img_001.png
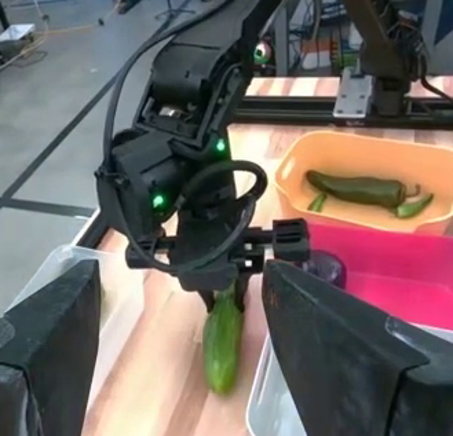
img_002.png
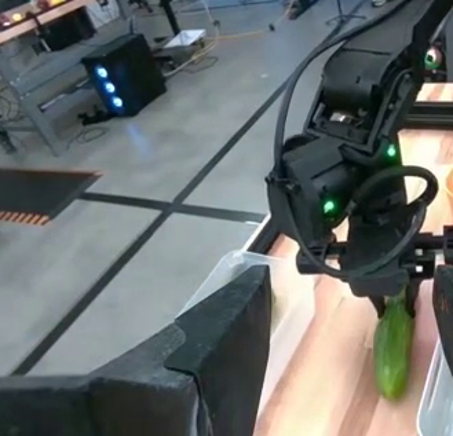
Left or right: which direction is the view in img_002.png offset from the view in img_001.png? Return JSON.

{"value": "left"}

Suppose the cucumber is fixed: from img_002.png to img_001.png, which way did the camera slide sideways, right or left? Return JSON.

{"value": "right"}

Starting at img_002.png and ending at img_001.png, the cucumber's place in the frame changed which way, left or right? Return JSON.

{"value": "left"}

